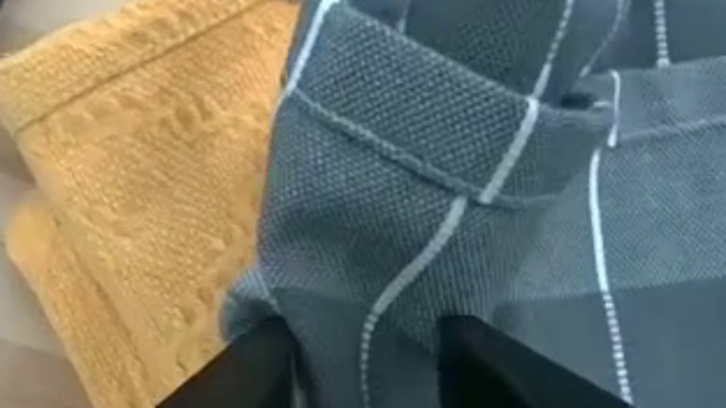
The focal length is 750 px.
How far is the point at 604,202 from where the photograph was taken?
0.517 feet

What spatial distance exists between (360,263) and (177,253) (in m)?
0.07

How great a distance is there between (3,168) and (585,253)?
6.00 inches

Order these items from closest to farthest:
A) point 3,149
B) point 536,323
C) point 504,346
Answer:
point 504,346
point 536,323
point 3,149

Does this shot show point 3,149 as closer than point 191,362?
No

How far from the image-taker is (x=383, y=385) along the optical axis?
0.11 meters

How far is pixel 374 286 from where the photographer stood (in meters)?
0.11

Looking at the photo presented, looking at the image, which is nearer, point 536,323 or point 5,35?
point 536,323

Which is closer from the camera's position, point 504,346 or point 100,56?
point 504,346

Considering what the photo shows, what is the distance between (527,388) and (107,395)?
114 millimetres

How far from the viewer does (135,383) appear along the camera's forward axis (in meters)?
0.16

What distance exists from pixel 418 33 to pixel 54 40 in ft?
0.30

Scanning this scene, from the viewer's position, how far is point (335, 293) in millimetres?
107

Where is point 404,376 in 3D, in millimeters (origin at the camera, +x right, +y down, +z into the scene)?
(6, 25, 110)

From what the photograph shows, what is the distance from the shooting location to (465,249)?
10.8 cm

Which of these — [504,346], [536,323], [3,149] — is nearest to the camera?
[504,346]

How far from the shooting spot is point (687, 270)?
0.522ft

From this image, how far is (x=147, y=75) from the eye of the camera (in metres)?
0.17

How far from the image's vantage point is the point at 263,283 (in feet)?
0.35

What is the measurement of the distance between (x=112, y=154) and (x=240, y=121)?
30 millimetres

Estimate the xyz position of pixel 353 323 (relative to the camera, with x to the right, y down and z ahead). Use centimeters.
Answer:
(-0.2, 1.7, 10.7)

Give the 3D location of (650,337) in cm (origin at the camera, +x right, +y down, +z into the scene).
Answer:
(5.6, 2.6, 15.4)

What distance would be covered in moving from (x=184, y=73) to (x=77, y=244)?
4.6 centimetres
